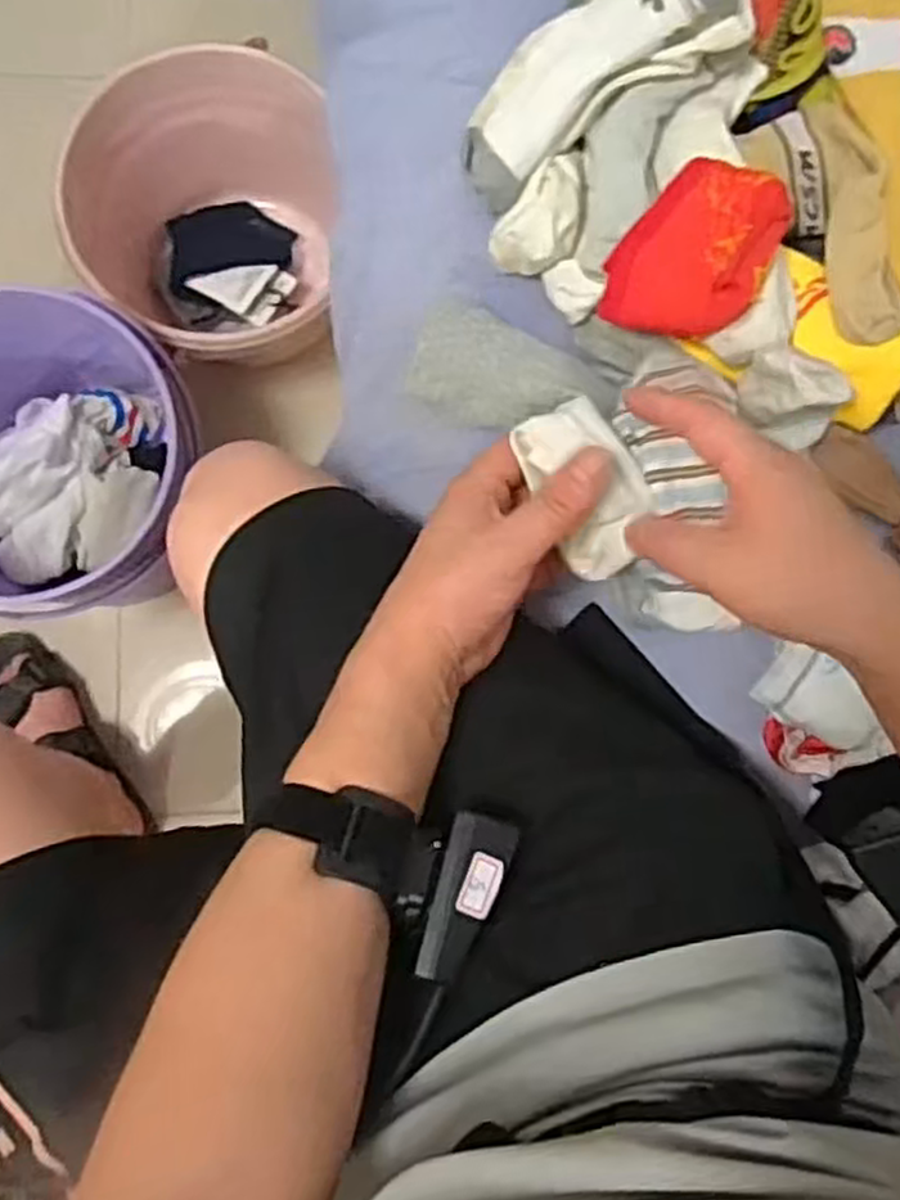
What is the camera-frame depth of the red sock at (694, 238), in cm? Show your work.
Edge pixels: (731, 164), (652, 336)
Physical size across the line of sight: about 9.7 cm
Size in pixels = sqrt((731 - 652)^2 + (336 - 164)^2) = 189 px
Focal length: about 930 px
Distance = focal length * physical size / size in pixels = 930 * 9.7 / 189 = 47.7 cm
